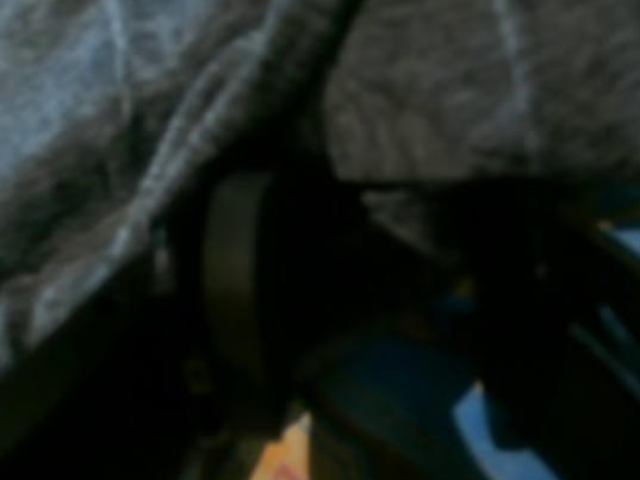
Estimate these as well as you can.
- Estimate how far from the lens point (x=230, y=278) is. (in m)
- It's about 0.087 meters away.
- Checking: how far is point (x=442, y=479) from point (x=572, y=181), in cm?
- About 5.4 centimeters, straight-line.
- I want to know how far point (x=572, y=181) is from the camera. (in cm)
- 9.2 centimeters or so.
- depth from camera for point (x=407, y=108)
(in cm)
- That's 9.9 centimeters.
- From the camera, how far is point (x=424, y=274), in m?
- I'd estimate 0.100 meters.
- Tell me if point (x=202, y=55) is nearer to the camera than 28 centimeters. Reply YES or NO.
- YES
